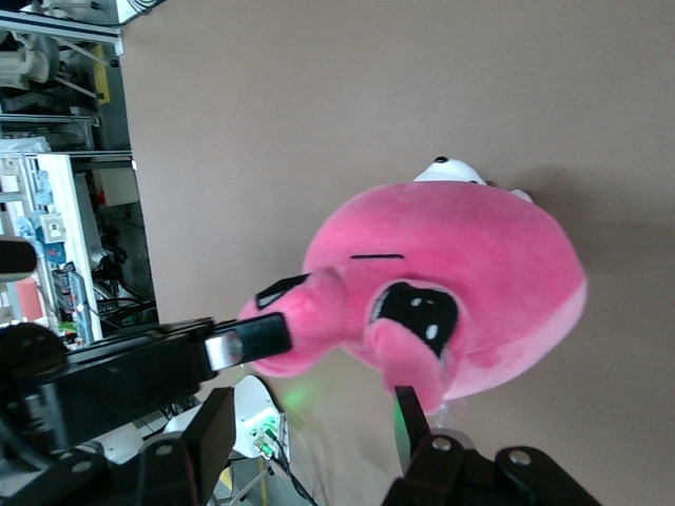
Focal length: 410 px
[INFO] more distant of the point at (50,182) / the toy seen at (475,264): point at (50,182)
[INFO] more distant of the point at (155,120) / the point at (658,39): point at (155,120)
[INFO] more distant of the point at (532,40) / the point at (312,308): point at (532,40)
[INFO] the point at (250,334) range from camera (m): 0.191
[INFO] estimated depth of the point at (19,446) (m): 0.164
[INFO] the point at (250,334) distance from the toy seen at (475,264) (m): 0.111
